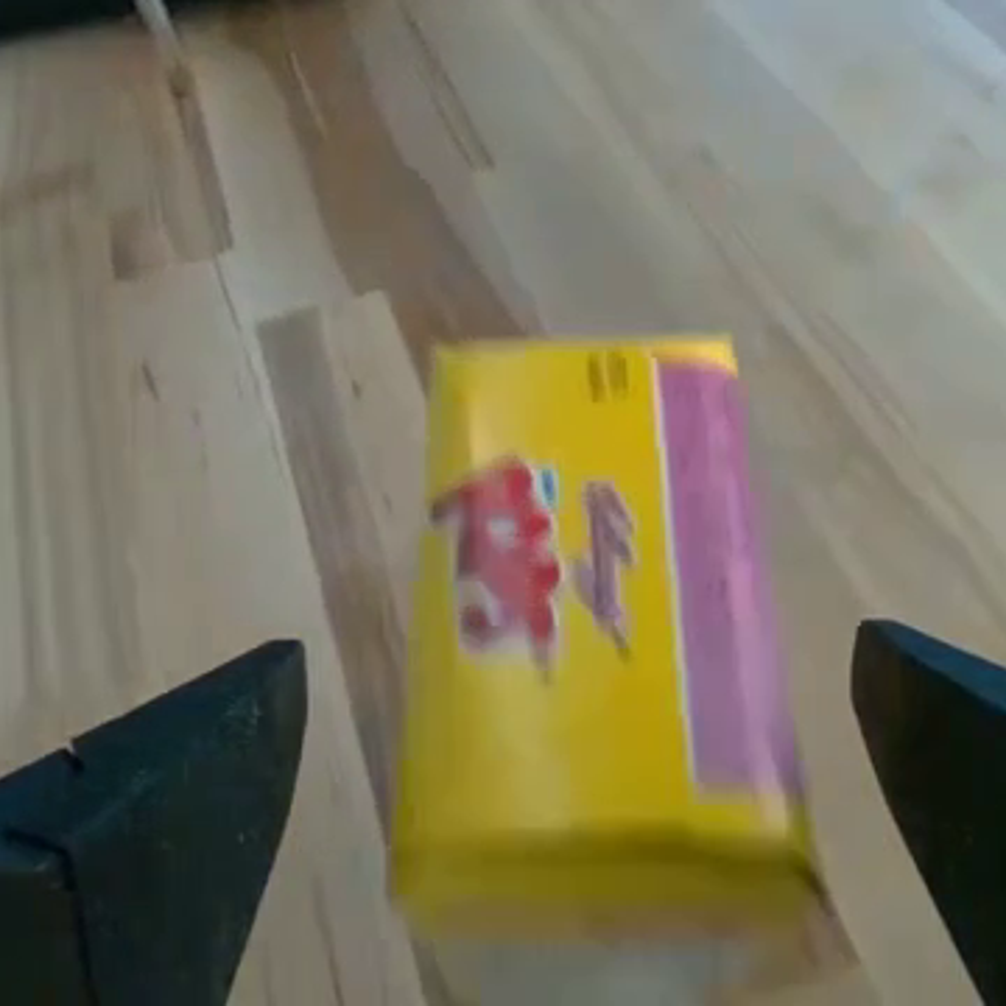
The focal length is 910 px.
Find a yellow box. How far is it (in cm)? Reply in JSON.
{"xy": [596, 800], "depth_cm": 8.6}
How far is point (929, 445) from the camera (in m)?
0.26
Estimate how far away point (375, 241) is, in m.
0.32
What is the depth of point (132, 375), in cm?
29.1
